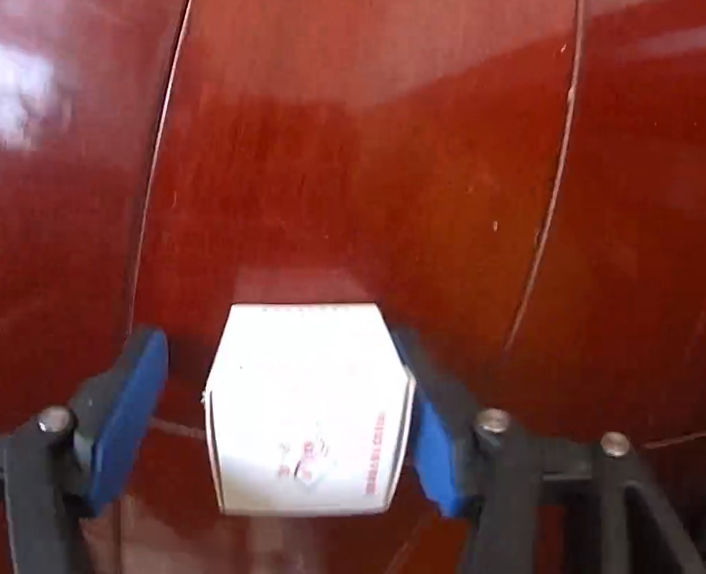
Operator: Need depth of the dark red wooden floor @ x=342, y=58 from the camera. (in cm)
Robot: 10.2 cm
Operator: From the camera, how far is point x=307, y=402? (in cm)
Robot: 8.9 cm
Operator: If I drew a straight line from the dark red wooden floor @ x=342, y=58 to the small white box @ x=308, y=411, how long would it be? (in cm)
Robot: 8.5 cm
Operator: Need depth of point x=160, y=260 from the camera. (in cm)
Robot: 11.2 cm
